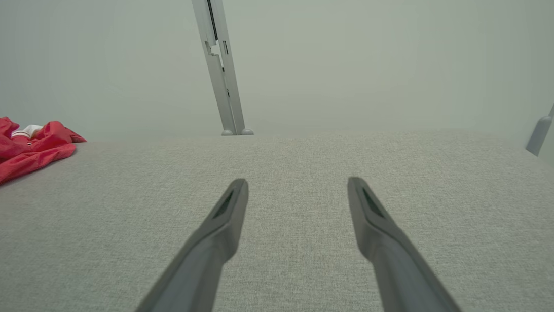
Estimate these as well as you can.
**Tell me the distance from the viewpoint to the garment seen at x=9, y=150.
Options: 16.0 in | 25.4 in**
16.0 in

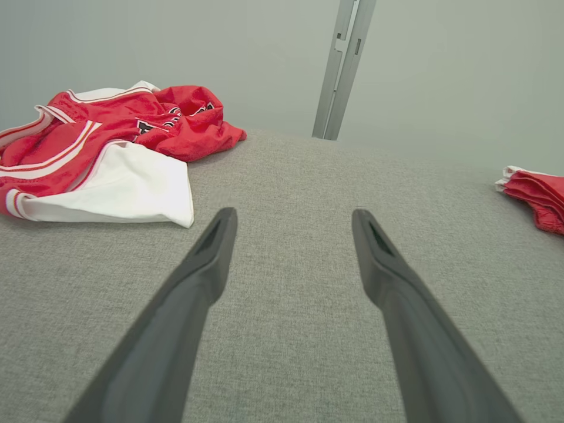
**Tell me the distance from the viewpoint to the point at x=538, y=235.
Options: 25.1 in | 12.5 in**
12.5 in

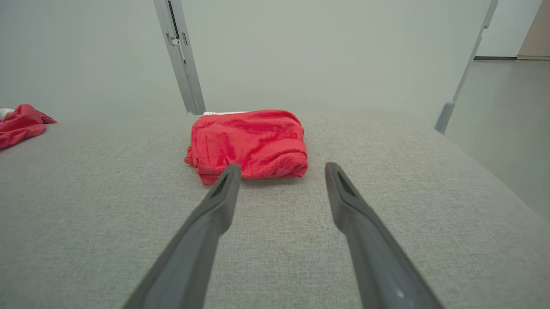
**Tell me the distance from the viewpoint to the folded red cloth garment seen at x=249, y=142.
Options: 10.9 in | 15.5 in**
10.9 in

